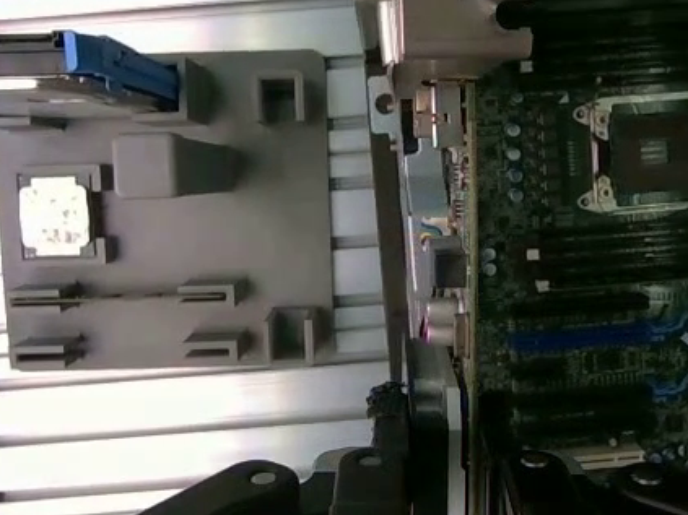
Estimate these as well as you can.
Query: Say the depth of the surface at (233, 212). (Unit: cm)
Result: Roughly 43.1 centimetres.
Query: Say the depth of the surface at (296, 117). (Unit: cm)
Result: Roughly 38.3 centimetres.
Query: Say the depth of the surface at (345, 249). (Unit: cm)
Result: Roughly 43.5 centimetres.
Query: Say the depth of the surface at (683, 75). (Unit: cm)
Result: Roughly 38.2 centimetres.
